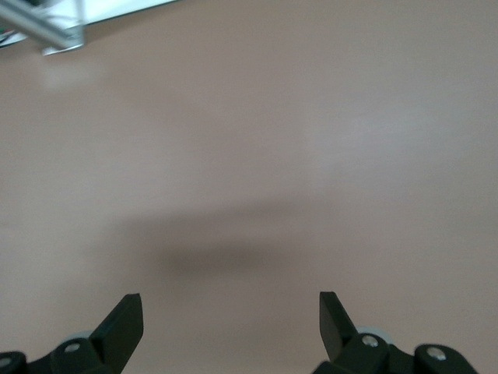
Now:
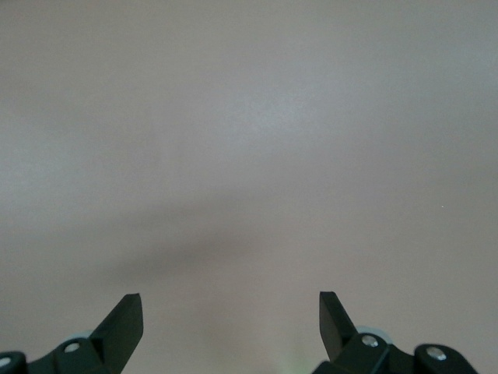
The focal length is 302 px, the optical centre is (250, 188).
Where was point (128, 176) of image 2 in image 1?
[270, 206]
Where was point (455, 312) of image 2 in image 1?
out of view
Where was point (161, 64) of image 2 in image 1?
[324, 77]
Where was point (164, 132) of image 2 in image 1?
[319, 157]
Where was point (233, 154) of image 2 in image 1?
[406, 192]
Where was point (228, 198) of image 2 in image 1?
[391, 247]
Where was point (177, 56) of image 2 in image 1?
[346, 68]
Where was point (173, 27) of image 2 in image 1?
[344, 33]
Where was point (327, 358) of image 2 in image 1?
on the gripper
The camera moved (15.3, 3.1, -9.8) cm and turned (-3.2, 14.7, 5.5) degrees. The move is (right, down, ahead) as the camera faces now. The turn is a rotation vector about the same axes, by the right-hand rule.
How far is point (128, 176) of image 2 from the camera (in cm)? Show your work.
In image 1: (270, 206)
Lens distortion: small
Without the rotation = (270, 206) rotated by (3.2, -14.7, -5.5) degrees = (193, 191)
Disparity in x = 193 - 128 = 65 px
Pixels from centre = 193 - 250 = -57 px
Depth = (focal length * move right - pixels from centre * move ahead) / disparity = (302 * 15.3 - (-57) * (-9.8)) / 65 = (4620.6 - 558.6) / 65 = 4062 / 65 = 62.5 cm
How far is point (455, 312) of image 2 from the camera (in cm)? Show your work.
In image 1: out of view, so can't triangulate
Estimated depth: about 68.7 cm
